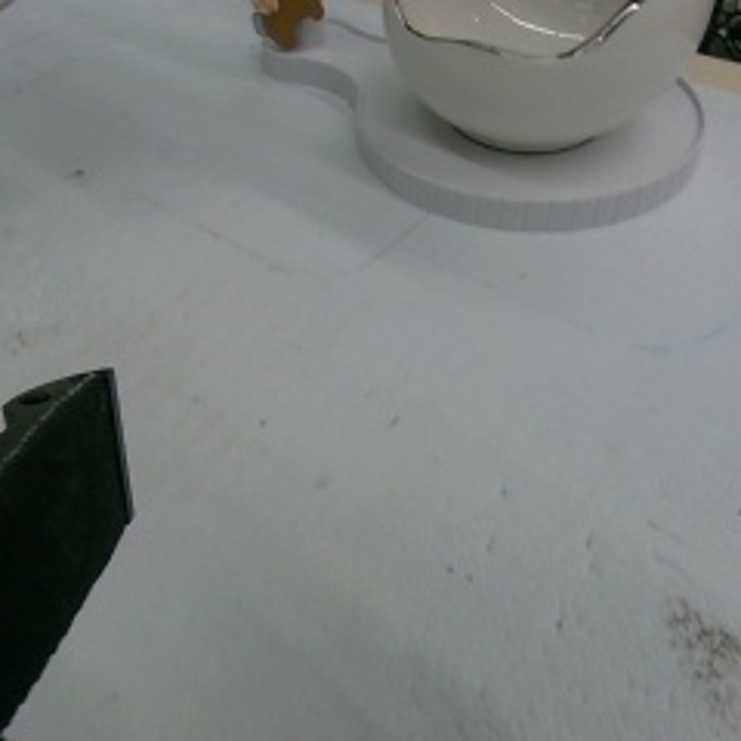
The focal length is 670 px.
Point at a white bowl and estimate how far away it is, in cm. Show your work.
Position in the image: (535, 69)
Edge pixels: (402, 75), (677, 75)
Apparent size = 677 − 402 = 275 px
Physical size ≈ 11.1 cm
Depth = focal length × physical size ÷ apparent size = 670 × 11.1 ÷ 275 = 27.0 cm
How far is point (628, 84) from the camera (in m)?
0.260
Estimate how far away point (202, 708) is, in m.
0.169
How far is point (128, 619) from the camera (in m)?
0.185
